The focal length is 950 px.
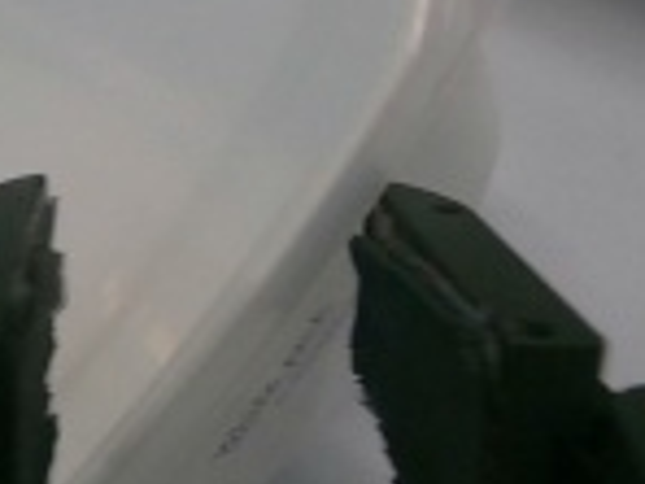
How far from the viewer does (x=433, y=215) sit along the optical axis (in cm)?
9.5

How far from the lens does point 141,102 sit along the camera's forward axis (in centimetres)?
11.5

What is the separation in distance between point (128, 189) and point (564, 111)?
0.102 m

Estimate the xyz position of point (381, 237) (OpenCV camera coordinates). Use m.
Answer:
(0.005, -0.001, 0.095)

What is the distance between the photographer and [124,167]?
0.374ft

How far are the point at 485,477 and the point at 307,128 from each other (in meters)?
0.043

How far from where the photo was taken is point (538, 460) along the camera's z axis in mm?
74

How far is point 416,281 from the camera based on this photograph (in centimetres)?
8.6

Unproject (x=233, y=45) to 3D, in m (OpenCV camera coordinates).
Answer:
(-0.011, -0.023, 0.110)

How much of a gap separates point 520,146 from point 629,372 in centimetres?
4.5

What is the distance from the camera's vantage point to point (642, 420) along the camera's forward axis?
7.2 cm

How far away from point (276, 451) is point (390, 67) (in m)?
0.085

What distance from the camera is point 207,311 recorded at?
0.101m

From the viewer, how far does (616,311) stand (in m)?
0.171

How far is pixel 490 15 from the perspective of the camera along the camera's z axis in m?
0.193

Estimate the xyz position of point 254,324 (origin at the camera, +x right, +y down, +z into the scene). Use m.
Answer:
(-0.008, 0.009, 0.102)
